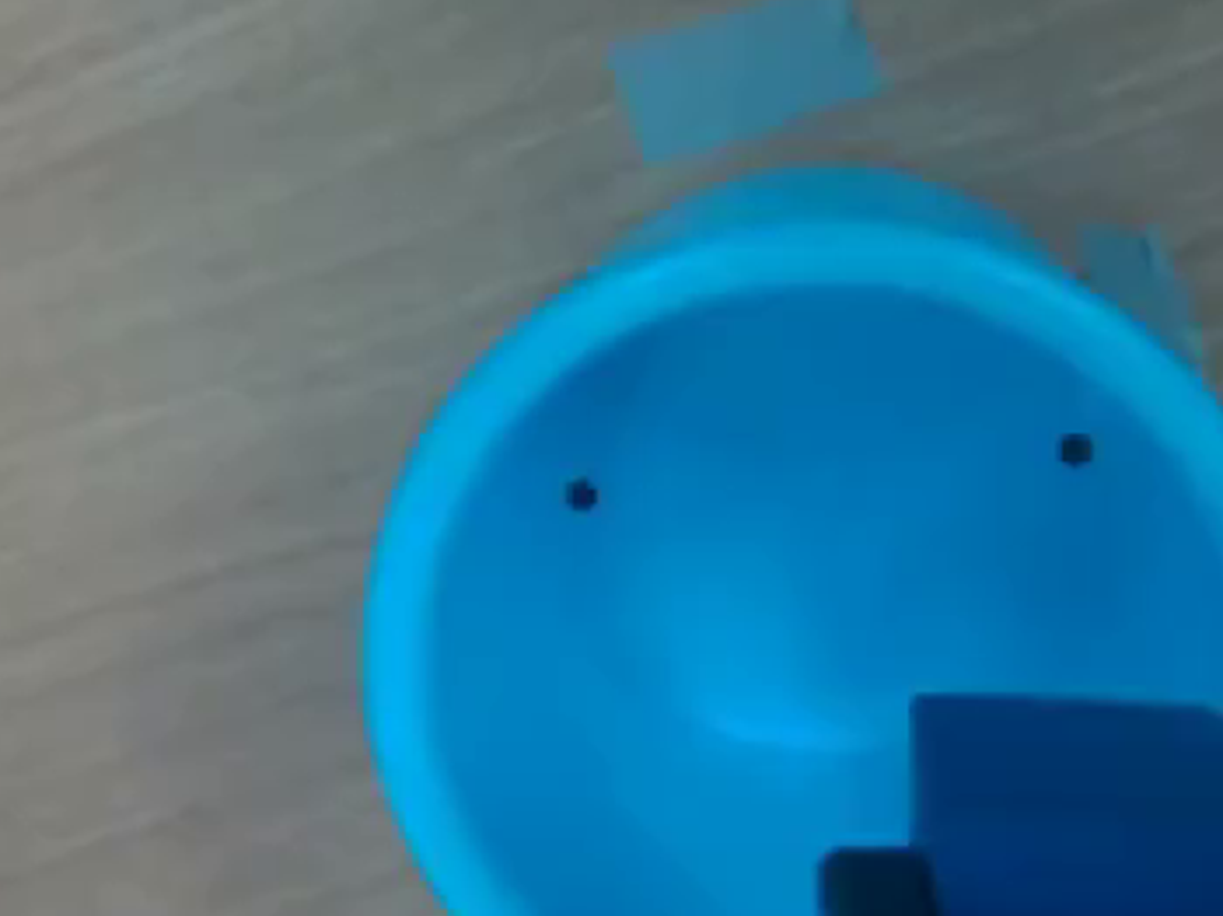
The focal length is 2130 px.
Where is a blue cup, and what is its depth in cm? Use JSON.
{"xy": [822, 463], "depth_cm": 28.8}
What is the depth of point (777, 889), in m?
0.26
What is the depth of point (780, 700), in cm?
29.6
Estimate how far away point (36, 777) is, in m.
0.31
